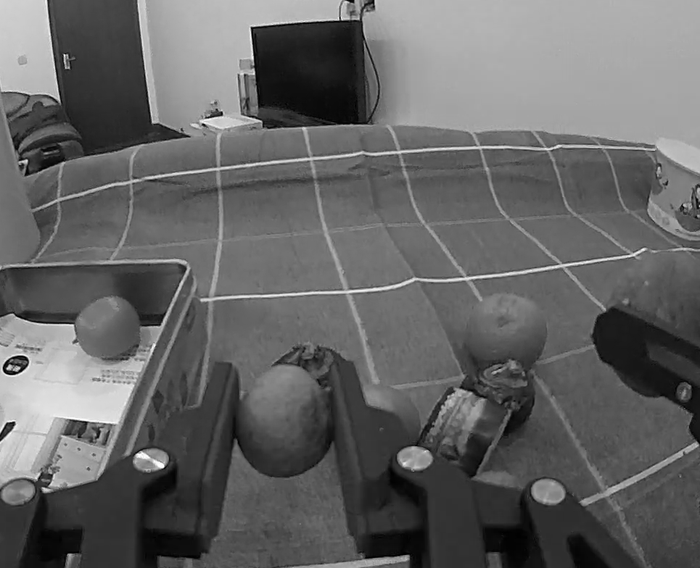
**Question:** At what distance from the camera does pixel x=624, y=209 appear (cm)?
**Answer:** 43.4cm

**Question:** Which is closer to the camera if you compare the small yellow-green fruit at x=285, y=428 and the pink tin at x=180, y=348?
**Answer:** The small yellow-green fruit

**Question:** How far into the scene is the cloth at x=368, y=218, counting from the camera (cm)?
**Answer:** 38.8cm

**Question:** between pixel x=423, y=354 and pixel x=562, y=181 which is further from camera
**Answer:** Pixel x=562, y=181

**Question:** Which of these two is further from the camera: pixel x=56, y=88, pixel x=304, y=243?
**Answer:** Pixel x=56, y=88

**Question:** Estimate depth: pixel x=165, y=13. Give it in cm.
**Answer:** 296.7cm

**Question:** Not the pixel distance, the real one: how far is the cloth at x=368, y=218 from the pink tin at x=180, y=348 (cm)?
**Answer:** 23.0cm

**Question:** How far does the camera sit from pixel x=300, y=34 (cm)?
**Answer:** 163.2cm

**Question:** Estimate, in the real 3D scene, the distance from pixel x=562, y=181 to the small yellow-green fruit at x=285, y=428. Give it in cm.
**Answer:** 44.2cm

